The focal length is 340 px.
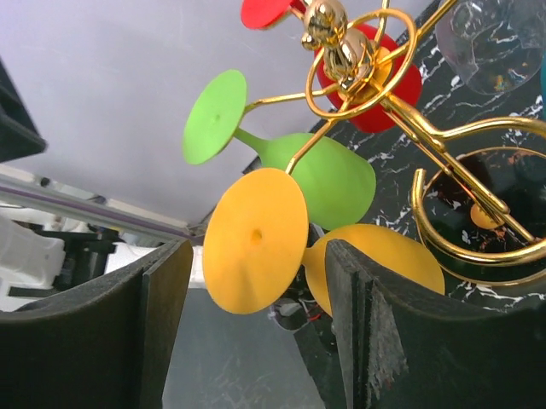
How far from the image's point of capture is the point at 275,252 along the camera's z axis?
0.506 ft

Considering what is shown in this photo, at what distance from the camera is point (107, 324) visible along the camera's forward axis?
0.073 m

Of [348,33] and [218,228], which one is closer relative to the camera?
[348,33]

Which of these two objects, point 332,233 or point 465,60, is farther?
point 465,60

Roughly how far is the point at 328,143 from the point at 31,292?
1.301 feet

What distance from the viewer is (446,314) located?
63 mm

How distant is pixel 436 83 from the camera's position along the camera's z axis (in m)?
0.472

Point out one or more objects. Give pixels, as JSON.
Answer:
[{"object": "orange bowl", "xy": [380, 256]}]

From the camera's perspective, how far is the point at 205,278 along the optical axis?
0.182m

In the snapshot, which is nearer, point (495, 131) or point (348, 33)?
point (348, 33)

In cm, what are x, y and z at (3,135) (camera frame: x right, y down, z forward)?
(-9.9, -2.7, 12.2)

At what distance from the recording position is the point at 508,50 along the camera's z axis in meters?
0.248

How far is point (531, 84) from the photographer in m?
0.385

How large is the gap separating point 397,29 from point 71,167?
0.604 m

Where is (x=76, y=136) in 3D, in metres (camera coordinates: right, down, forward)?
(-0.326, -0.117, 0.549)

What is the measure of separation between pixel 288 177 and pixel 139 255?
0.338 metres

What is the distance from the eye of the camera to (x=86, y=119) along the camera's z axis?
53.4 cm

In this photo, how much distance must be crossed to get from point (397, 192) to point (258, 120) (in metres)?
0.303
